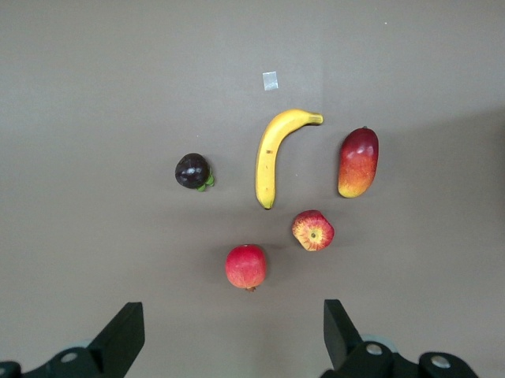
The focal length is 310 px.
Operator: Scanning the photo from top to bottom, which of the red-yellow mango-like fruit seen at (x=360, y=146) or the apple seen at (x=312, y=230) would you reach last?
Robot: the apple
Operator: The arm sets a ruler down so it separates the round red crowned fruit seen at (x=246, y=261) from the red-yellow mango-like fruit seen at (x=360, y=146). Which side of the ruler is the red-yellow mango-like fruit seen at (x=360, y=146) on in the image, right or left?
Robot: right
